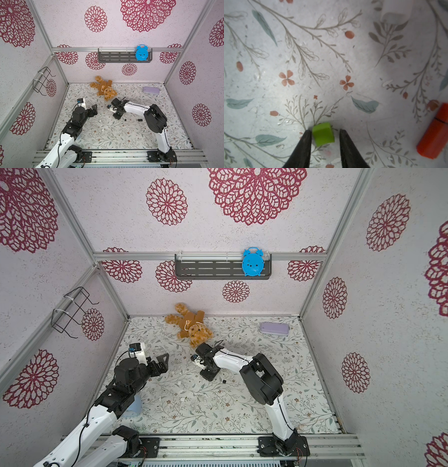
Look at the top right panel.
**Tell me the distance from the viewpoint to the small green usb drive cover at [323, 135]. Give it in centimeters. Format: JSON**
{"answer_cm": 8.9}

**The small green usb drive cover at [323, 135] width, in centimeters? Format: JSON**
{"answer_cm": 1.9}

